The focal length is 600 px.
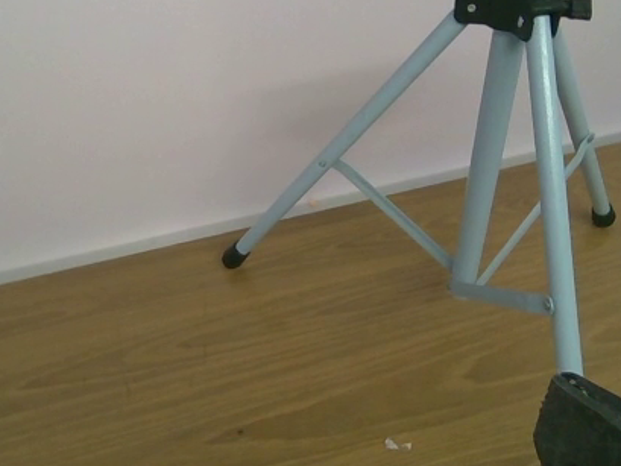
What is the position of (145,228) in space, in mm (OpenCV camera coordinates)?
(-166, -5, 587)

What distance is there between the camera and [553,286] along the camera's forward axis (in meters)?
0.334

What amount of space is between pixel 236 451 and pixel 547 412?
346 mm

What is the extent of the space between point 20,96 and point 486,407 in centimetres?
43.3

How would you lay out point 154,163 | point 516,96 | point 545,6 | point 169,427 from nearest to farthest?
point 545,6
point 169,427
point 154,163
point 516,96

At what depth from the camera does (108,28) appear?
0.460 meters

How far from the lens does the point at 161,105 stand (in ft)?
1.695

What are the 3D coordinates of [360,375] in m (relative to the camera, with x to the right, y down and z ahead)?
(0.037, 0.107, 0.459)

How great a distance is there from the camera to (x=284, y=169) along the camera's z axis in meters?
0.606

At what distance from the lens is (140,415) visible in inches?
16.86

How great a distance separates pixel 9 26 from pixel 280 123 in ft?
0.829

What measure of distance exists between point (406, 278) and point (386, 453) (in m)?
0.169

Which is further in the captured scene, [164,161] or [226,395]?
[164,161]

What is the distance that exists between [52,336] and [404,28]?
418 millimetres

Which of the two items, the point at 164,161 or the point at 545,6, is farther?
the point at 164,161

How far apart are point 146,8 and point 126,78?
0.062 m

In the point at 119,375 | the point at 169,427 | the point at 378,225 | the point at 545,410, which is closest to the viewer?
the point at 545,410

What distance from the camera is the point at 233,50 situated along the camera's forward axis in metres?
0.511

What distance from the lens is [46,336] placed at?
0.482m

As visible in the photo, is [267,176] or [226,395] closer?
[226,395]

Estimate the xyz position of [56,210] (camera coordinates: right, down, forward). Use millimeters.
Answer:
(-239, -21, 540)

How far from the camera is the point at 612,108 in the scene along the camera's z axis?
71.2cm

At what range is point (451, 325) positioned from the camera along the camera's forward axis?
19.56 inches
